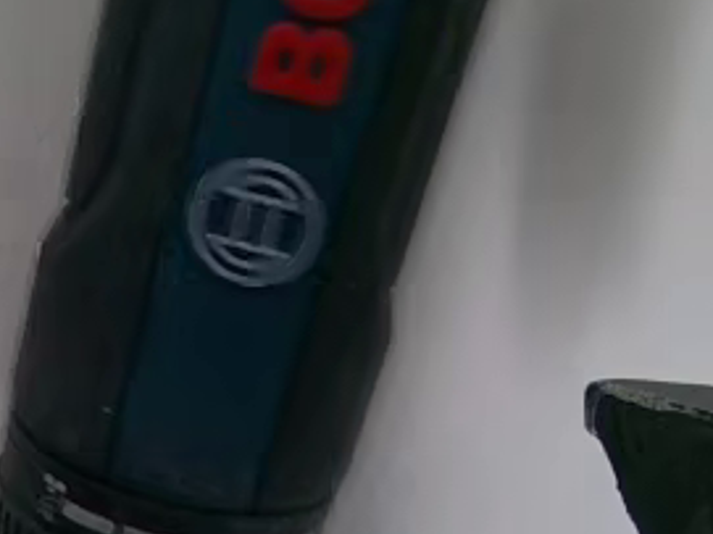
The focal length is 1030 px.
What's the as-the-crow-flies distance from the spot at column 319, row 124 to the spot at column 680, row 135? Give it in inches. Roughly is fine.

2 in

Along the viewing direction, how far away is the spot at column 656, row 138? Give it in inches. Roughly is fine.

5 in

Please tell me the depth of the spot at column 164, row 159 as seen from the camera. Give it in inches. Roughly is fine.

4 in

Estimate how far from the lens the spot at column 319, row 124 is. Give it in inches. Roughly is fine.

4 in

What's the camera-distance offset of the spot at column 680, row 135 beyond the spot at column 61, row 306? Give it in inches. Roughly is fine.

1 in

